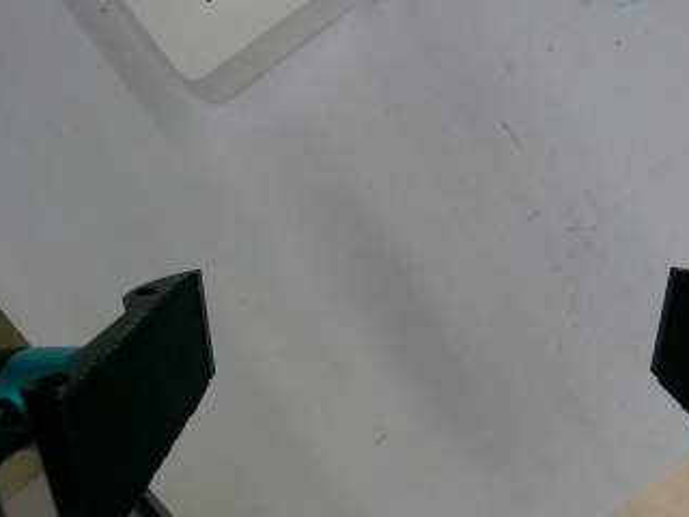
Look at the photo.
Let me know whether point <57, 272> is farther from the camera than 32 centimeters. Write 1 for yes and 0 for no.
0
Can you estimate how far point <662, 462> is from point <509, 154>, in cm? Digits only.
16.8
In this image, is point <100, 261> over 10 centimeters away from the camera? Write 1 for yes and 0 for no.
1
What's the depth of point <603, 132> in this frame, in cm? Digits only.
21.5
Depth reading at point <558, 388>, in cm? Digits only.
21.7
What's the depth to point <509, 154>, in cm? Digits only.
21.6
